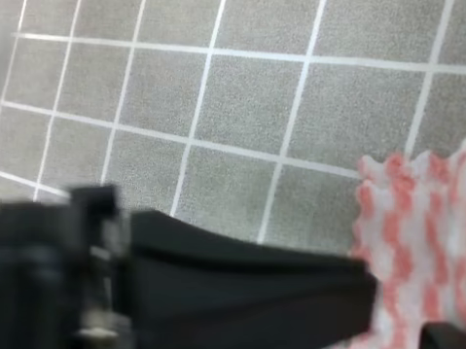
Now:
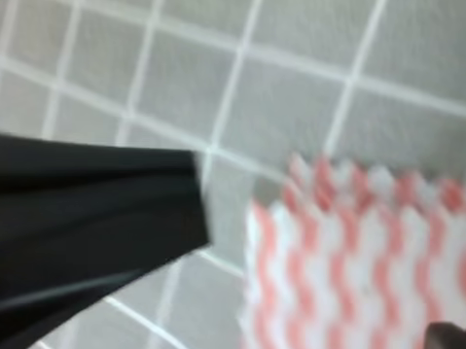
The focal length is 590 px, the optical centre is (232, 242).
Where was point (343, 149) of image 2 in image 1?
[430, 135]
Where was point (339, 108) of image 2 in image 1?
[419, 97]
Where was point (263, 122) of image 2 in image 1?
[339, 124]
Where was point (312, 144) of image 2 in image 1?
[395, 136]
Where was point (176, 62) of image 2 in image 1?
[242, 84]
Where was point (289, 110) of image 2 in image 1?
[366, 108]
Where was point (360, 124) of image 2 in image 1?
[445, 108]
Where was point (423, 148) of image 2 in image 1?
out of view
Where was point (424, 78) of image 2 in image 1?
out of view
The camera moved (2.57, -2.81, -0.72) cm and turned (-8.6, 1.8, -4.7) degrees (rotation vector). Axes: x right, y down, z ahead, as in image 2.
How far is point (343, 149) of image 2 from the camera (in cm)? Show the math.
Match in image 1: (430, 135)
Lens distortion: small
Without the rotation = (430, 135) rotated by (8.6, -1.8, 4.7) degrees = (429, 59)
Shift in y = 59 - 149 = -90 px
Pixels from centre = 59 - 242 = -183 px
Depth = (focal length * move down - pixels from centre * move ahead) / shift = (590 * (-2.81) - (-183) * (-0.72)) / (-90) = (-1657.9 - 131.76) / (-90) = -1789.66 / (-90) = 19.9 cm
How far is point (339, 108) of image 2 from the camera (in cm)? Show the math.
Match in image 1: (419, 97)
Lens distortion: small
Without the rotation = (419, 97) rotated by (8.6, -1.8, 4.7) degrees = (423, 17)
Shift in y = 17 - 108 = -91 px
Pixels from centre = 17 - 242 = -225 px
Depth = (focal length * move down - pixels from centre * move ahead) / shift = (590 * (-2.81) - (-225) * (-0.72)) / (-91) = (-1657.9 - 162) / (-91) = -1819.9 / (-91) = 20.0 cm
